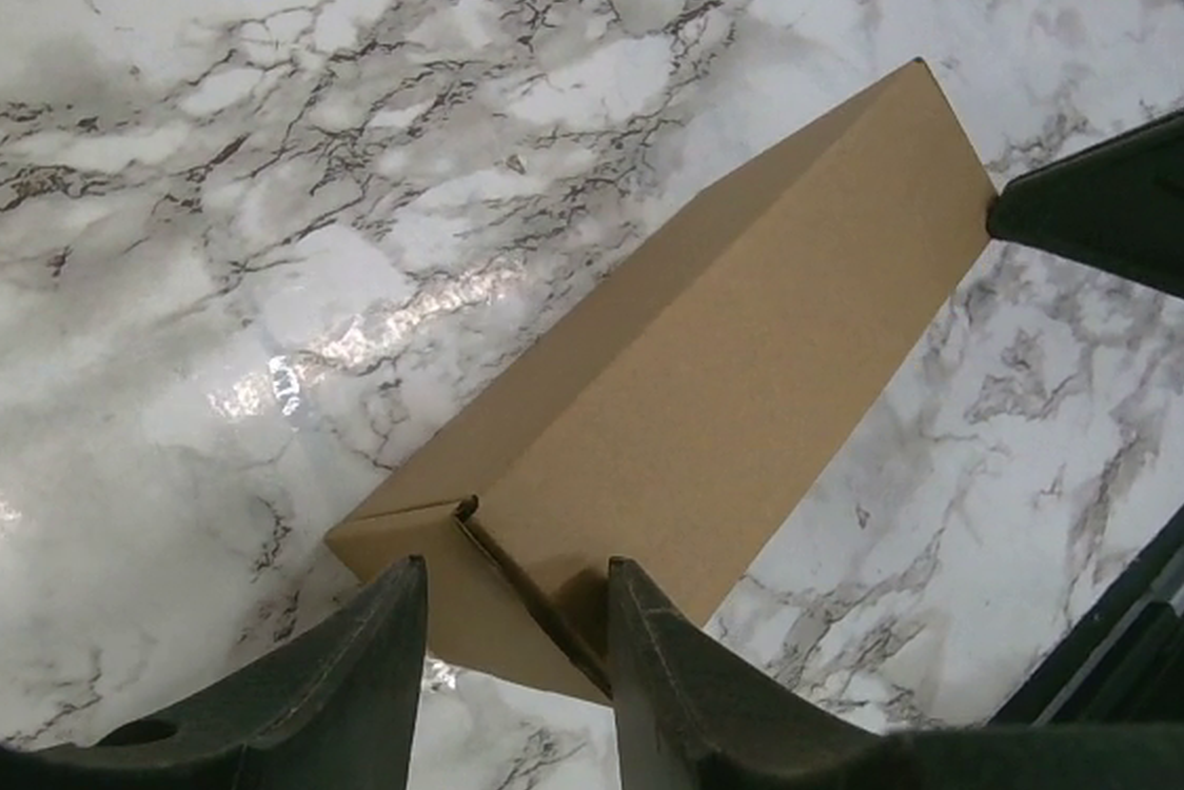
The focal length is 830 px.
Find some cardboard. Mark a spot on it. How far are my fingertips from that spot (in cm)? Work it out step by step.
Where the fingertips would meet: at (513, 579), depth ≈ 14.9 cm
Cardboard: at (666, 424), depth ≈ 16.2 cm
Forward = object depth - fingertip depth = 16.2 - 14.9 = 1.3 cm
Right of the fingertips ≈ 2.9 cm
Down from the fingertips ≈ -2.9 cm
Distance = sqrt(forward^2 + right^2 + down^2) = sqrt(1.3^2 + 2.9^2 + (-2.9)^2) = 4.3 cm
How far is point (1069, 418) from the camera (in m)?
0.391
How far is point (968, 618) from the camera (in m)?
0.342
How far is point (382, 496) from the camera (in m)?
0.209
